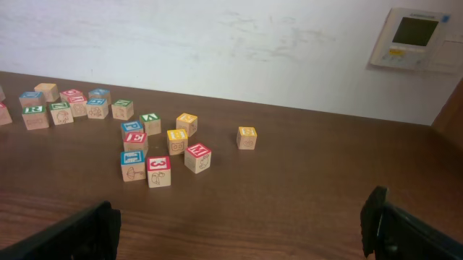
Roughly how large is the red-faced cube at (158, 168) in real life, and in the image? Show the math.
True size ≈ 4.1 cm
Endpoints: (158, 156), (159, 186)
Apparent size = √((159 - 158)² + (186 - 156)²) = 30 px
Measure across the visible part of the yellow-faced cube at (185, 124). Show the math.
True size ≈ 3.9 cm
Endpoints: (177, 124), (197, 126)
Apparent size = √((197 - 177)² + (126 - 124)²) = 20 px
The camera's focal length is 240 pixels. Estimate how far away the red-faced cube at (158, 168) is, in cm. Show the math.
Depth = focal length × true size / apparent size = 240 × 4.1 / 30 = 32.8 cm
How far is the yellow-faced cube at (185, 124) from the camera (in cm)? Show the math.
Depth = focal length × true size / apparent size = 240 × 3.9 / 20 = 46.8 cm
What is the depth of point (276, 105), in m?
0.630
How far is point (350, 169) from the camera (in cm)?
42.3
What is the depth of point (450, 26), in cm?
51.6
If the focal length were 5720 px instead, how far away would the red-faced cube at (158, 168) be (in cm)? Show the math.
Depth = focal length × true size / apparent size = 5720 × 4.1 / 30 = 781.7 cm
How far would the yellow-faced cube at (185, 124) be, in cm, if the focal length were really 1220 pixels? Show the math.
Depth = focal length × true size / apparent size = 1220 × 3.9 / 20 = 237.9 cm
